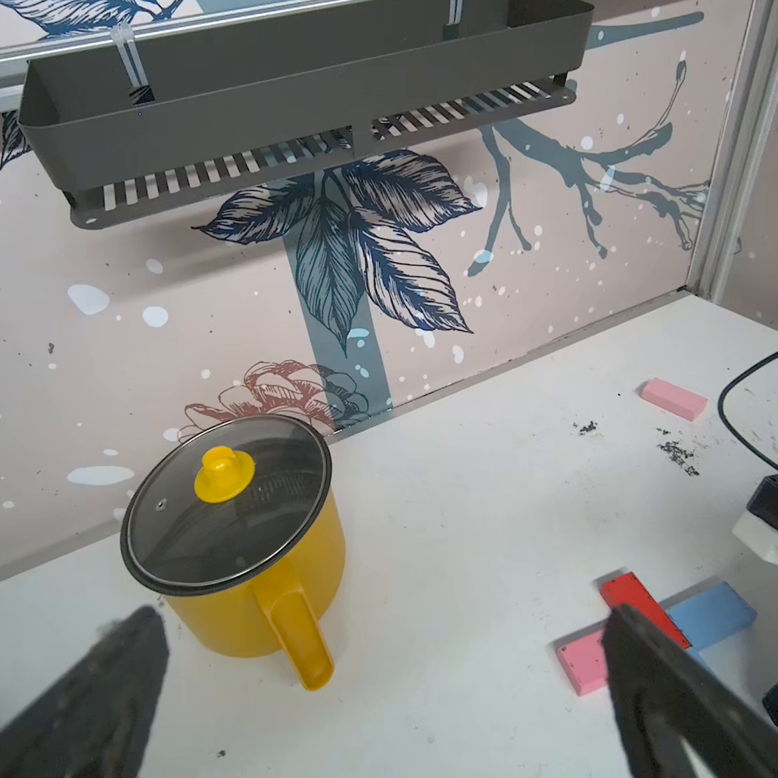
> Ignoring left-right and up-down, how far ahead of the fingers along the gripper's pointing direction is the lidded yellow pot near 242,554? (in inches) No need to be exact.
Roughly 7 in.
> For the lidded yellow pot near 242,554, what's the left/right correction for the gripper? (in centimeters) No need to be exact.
Roughly 10 cm left for the lidded yellow pot near 242,554.
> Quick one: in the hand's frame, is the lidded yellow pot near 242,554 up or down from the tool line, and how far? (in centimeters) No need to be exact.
The gripper's vertical error to the lidded yellow pot near 242,554, expressed in its own frame, is 17 cm down.
